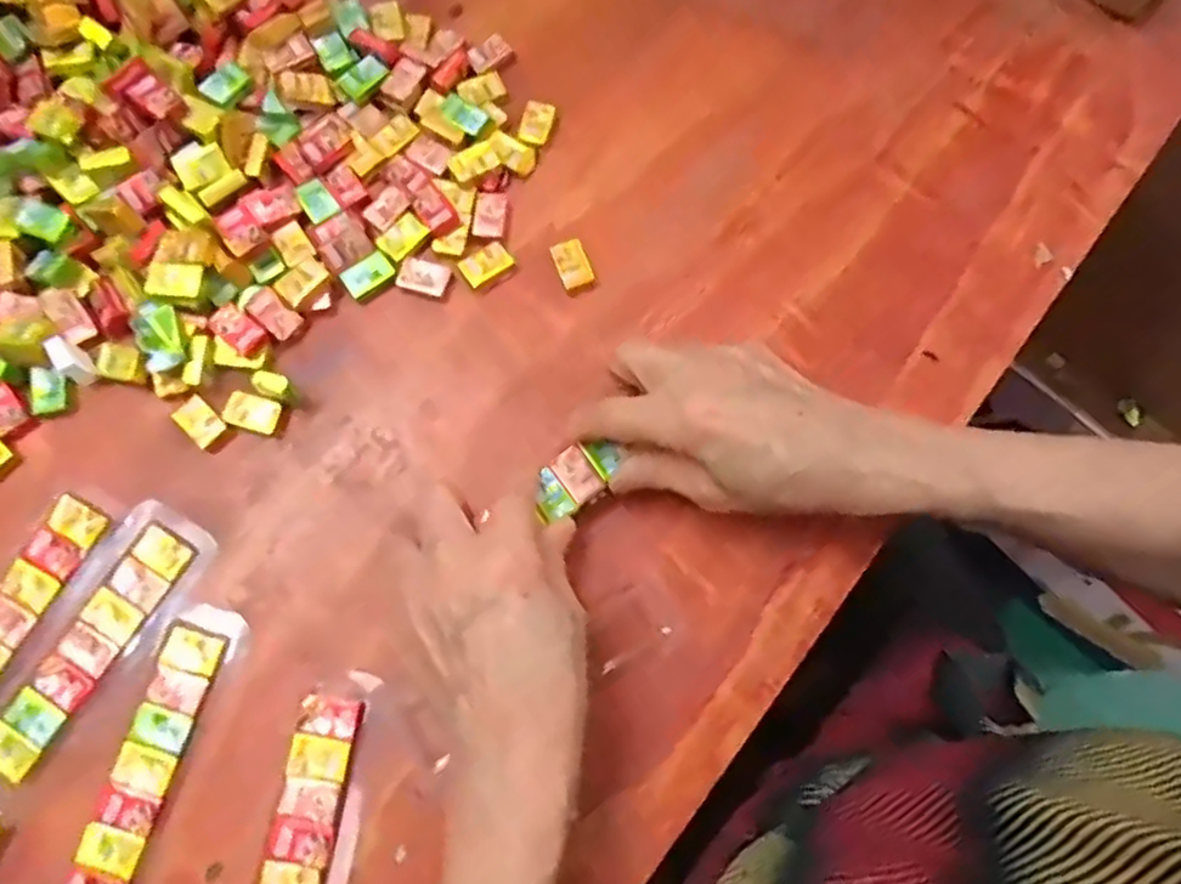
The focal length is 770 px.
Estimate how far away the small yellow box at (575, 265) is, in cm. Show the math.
Edge pixels: (564, 241), (581, 289)
True span ≈ 2.7 cm
Span in the image = √((581 − 564)² + (289 − 241)²) = 51 px
Depth = focal length × true span / span in the image = 770 × 2.7 / 51 = 40.8 cm
